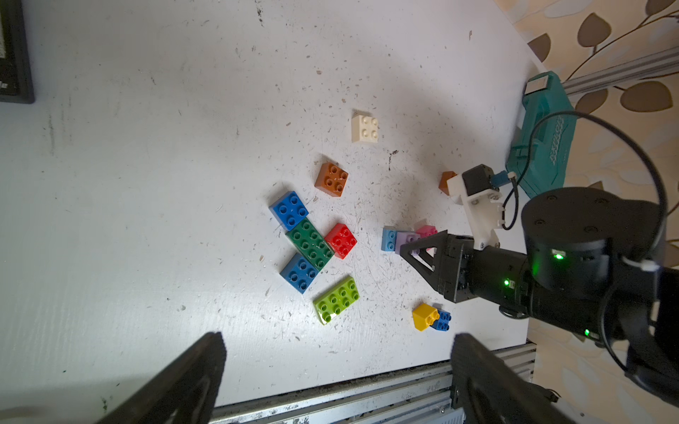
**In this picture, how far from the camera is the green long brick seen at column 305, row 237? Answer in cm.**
28.8 cm

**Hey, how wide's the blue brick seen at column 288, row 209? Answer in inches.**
1.3 in

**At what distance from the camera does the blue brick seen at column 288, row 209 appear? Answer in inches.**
10.5 in

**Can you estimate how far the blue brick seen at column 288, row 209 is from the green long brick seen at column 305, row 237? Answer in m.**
0.042 m

